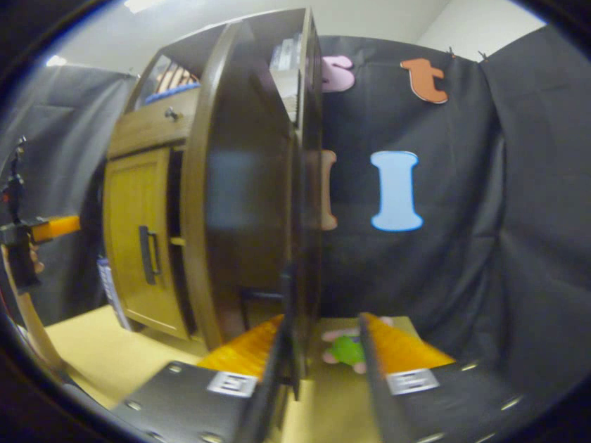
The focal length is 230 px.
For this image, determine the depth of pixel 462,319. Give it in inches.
Depth: 26.4 in.

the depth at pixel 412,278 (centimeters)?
Roughly 70.5 cm from the viewpoint.

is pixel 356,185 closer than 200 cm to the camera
yes

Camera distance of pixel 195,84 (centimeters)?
Approximately 42.5 cm.

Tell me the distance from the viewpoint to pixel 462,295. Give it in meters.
0.663 m.

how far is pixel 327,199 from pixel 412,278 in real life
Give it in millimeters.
~445 mm

